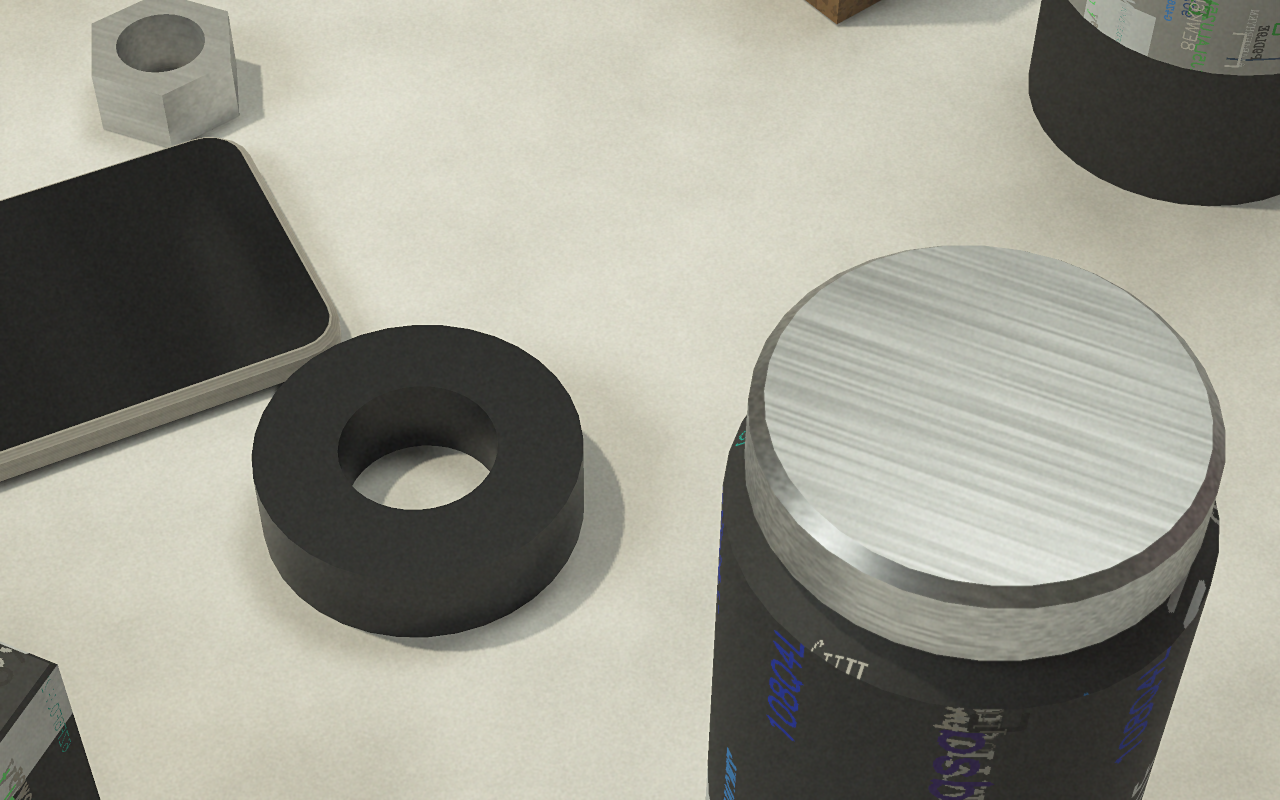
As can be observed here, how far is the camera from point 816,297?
1.035 feet

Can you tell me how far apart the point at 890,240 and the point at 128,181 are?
0.174 meters

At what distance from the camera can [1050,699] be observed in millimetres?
297

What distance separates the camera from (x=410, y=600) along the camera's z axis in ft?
1.494

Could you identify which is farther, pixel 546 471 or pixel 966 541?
pixel 546 471

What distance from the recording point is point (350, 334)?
1.696ft

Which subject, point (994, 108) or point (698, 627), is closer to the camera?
point (698, 627)

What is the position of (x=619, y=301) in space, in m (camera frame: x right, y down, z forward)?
(-0.005, -0.022, 0.524)

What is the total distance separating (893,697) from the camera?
29.9cm

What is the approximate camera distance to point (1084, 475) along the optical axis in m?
0.296

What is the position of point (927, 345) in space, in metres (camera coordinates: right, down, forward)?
(0.038, -0.007, 0.310)

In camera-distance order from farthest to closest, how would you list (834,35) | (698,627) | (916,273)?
(834,35) > (698,627) > (916,273)

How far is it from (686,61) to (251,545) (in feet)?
0.570

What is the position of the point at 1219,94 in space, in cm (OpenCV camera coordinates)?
(12.8, -6.7, 51.9)

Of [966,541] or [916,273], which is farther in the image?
[916,273]

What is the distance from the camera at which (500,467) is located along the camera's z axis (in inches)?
18.44

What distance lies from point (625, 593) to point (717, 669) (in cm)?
13.1

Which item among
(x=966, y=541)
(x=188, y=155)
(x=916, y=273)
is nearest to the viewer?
(x=966, y=541)

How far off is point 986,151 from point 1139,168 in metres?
0.037

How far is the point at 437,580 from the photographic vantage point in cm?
45.1

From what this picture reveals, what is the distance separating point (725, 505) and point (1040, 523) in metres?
0.046

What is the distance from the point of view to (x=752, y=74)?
1.881ft

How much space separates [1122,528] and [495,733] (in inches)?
7.41
